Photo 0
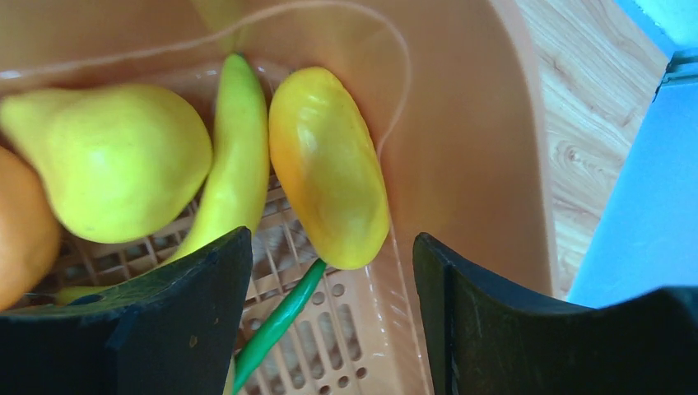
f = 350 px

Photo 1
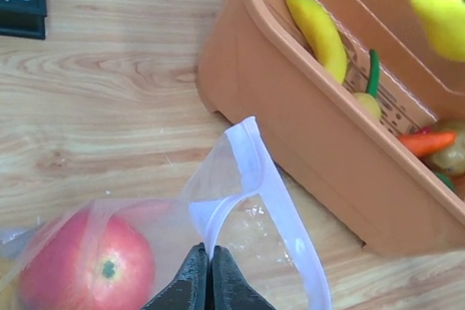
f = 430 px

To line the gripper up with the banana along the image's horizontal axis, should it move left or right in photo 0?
Left.

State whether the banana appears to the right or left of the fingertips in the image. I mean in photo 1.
Right.

